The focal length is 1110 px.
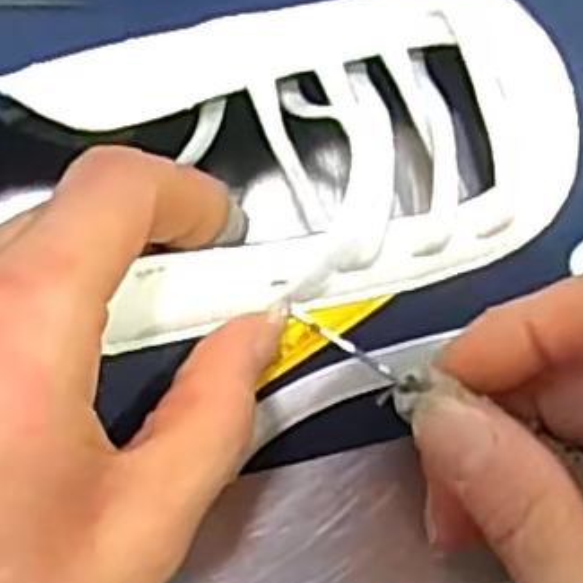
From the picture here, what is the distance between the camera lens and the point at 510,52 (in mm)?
257

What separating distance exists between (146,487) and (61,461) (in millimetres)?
21

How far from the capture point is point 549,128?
0.259m

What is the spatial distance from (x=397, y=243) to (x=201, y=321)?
0.156ft

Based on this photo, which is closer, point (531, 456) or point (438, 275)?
point (531, 456)

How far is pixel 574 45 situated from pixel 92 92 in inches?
4.35

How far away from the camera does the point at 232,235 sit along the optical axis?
232 millimetres

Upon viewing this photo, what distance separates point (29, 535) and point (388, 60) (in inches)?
5.14

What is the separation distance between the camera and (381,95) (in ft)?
0.821

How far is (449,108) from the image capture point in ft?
0.836

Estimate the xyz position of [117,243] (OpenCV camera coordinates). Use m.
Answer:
(-0.030, -0.008, 0.191)

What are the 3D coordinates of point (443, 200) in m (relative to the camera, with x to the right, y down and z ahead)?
(0.032, -0.019, 0.252)

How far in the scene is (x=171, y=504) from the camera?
199mm

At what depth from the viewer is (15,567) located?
179 mm

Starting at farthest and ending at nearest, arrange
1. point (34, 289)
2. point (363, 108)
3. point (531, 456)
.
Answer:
point (363, 108) → point (531, 456) → point (34, 289)

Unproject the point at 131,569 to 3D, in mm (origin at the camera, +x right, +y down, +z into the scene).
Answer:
(-28, 49, 192)

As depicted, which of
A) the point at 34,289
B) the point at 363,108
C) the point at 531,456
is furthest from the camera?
the point at 363,108

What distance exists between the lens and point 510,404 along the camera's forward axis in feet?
0.759

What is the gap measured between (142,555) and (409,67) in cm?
12.3

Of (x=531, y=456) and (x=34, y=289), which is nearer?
(x=34, y=289)

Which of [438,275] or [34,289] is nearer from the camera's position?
[34,289]

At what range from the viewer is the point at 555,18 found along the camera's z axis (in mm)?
265

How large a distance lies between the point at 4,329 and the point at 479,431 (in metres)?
0.093
